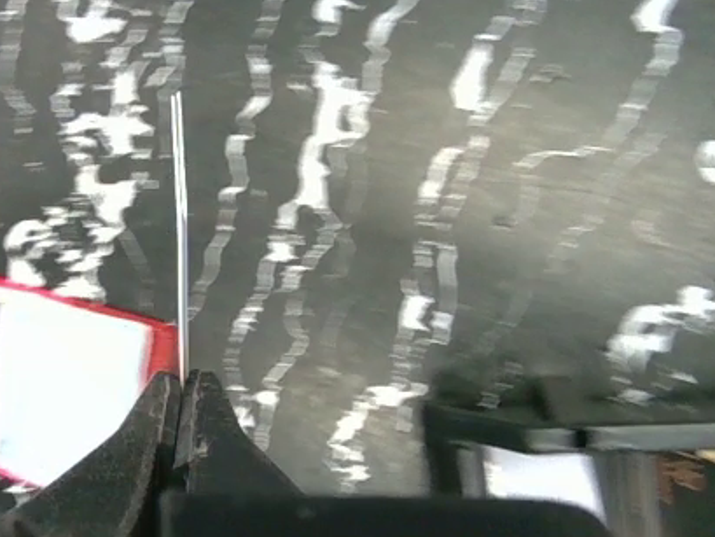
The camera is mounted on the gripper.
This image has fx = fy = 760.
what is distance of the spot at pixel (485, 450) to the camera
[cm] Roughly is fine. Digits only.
30

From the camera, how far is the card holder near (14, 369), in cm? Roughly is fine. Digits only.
36

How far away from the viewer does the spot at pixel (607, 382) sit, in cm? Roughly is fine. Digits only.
33

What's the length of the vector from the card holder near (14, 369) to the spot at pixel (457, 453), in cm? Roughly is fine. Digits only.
22

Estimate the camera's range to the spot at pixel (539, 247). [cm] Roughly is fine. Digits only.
33

